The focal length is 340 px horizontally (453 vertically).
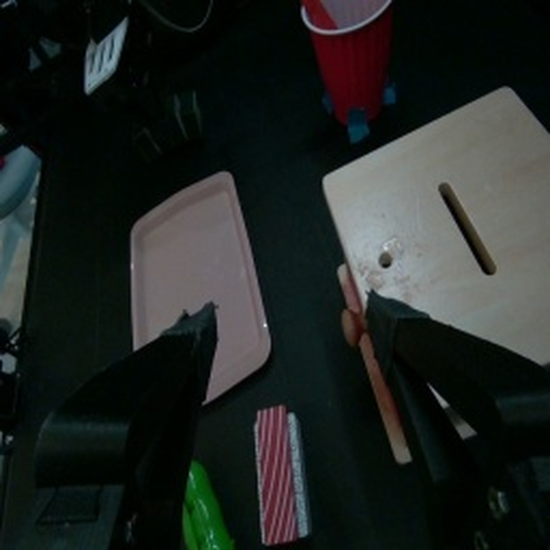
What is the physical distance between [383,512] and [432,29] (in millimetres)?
460

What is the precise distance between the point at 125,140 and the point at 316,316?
0.43m

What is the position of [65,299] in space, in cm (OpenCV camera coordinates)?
(-30.0, 2.8, 47.5)

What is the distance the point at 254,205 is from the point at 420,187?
0.795 feet

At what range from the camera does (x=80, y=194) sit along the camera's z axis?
561 millimetres

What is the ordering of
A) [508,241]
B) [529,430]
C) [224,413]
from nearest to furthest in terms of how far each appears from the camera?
1. [529,430]
2. [508,241]
3. [224,413]

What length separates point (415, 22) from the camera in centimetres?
47.7

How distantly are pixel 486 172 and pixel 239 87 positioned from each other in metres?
0.42

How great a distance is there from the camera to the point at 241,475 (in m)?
0.31

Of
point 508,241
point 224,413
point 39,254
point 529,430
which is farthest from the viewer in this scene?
point 39,254

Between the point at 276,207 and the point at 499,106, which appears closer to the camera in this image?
the point at 499,106

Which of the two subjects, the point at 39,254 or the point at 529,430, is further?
the point at 39,254

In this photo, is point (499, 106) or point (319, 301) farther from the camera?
point (319, 301)

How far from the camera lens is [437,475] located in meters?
0.10

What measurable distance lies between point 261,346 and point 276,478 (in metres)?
0.10

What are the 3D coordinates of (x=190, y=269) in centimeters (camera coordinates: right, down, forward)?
(-10.8, -0.3, 42.2)

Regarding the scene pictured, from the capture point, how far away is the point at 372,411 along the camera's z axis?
30.3cm

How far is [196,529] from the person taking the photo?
0.28 metres

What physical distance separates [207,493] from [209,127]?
1.290 feet

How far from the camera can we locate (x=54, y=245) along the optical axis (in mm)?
531

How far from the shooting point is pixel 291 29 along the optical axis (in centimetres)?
56.8

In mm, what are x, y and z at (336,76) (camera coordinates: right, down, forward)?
(67, -166, 378)

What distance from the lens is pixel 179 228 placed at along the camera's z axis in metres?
0.45
